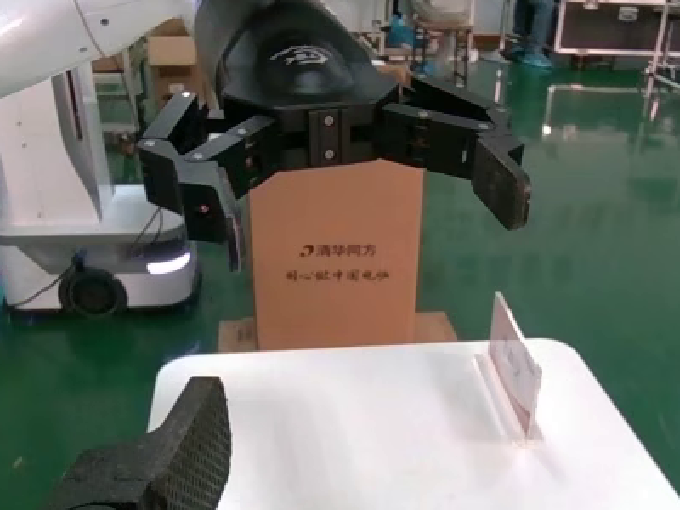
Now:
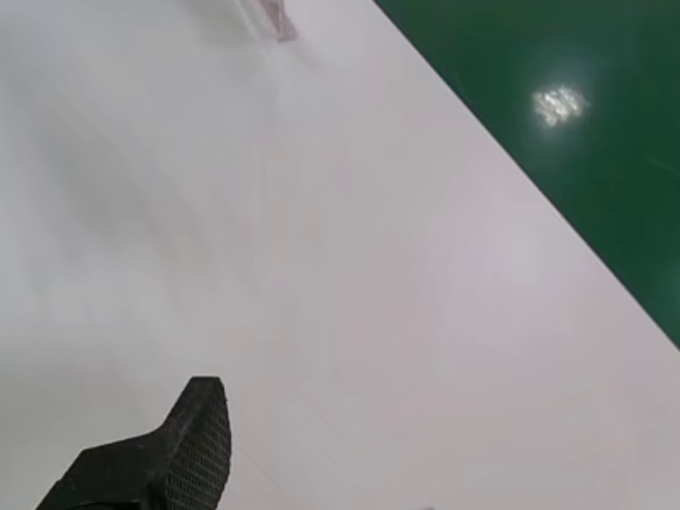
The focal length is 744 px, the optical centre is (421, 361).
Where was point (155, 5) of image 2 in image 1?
[414, 390]
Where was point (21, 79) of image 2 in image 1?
[292, 453]
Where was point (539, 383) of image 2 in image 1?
out of view
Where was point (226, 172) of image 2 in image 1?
out of view
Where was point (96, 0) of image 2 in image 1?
[364, 380]
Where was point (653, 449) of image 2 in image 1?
out of view
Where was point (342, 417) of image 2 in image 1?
out of view
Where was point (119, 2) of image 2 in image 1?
[384, 384]
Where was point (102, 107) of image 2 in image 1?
[358, 495]
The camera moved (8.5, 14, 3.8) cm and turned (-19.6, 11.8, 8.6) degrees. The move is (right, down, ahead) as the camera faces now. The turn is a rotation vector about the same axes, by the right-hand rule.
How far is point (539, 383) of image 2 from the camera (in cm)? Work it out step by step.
Match in image 1: out of view, so can't triangulate
Depth by eye: about 54.7 cm
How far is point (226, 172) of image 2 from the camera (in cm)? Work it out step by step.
Match in image 1: out of view, so can't triangulate
Depth by eye: about 66.2 cm
